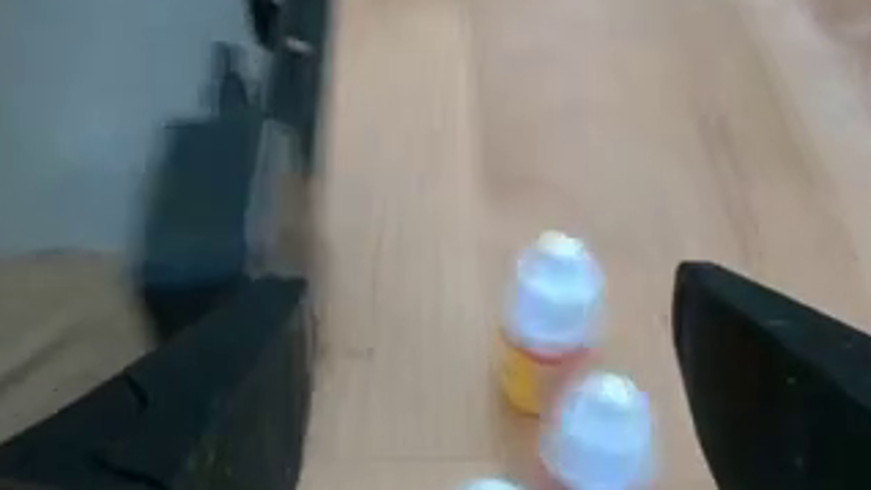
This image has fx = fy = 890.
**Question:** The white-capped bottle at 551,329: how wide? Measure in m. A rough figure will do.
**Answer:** My estimate is 0.02 m.

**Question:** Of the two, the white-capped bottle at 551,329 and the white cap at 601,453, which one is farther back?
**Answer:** The white-capped bottle is more distant.

